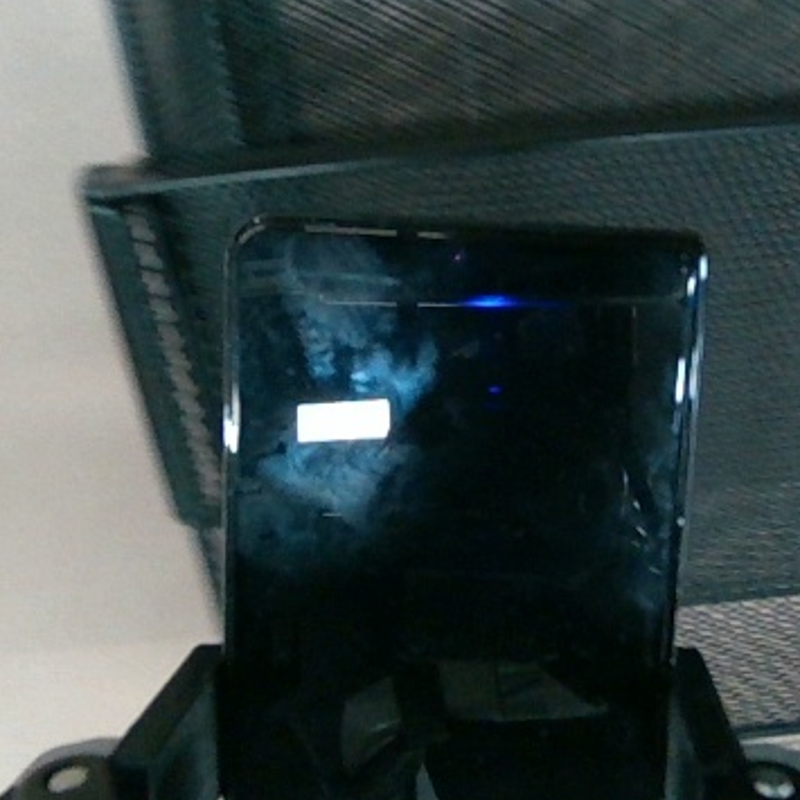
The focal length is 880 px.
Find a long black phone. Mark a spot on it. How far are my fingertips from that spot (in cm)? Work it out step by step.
Where the fingertips would meet: at (453, 679), depth ≈ 16.4 cm
Long black phone: at (458, 494), depth ≈ 12.9 cm
Ahead = object depth - fingertip depth = 12.9 - 16.4 = -3.5 cm
Right of the fingertips ≈ 0.3 cm
Down from the fingertips ≈ -4.0 cm
Distance = √(ahead² + right² + down²) = √((-3.5)² + 0.3² + (-4.0)²) = 5.3 cm
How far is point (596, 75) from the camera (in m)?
0.30
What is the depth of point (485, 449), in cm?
12.8
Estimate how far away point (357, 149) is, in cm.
16.4
